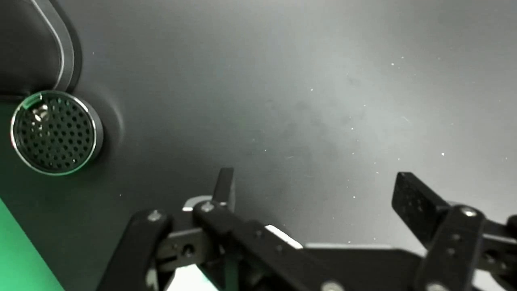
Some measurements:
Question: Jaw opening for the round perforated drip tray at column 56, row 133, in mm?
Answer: 94 mm

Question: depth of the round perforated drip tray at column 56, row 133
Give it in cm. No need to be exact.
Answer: 32 cm

